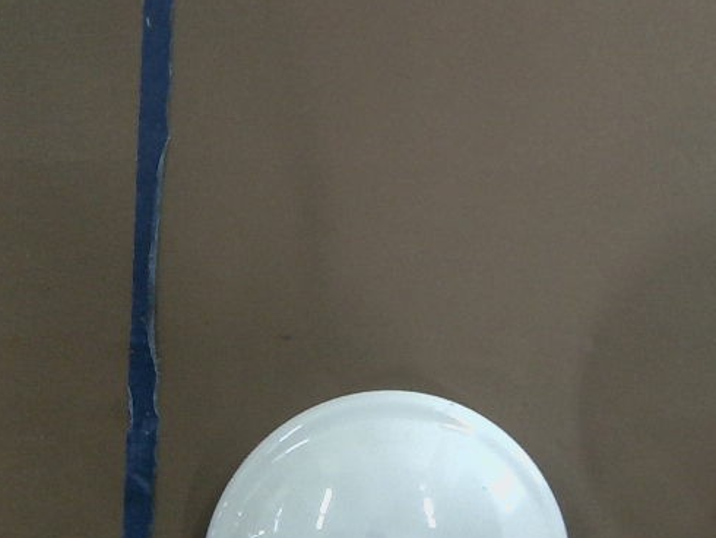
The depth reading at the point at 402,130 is 215 mm.
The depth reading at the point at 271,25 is 218 mm.
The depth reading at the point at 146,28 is 218 mm.
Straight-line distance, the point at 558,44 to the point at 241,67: 100 mm.
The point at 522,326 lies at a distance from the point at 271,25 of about 123 mm.
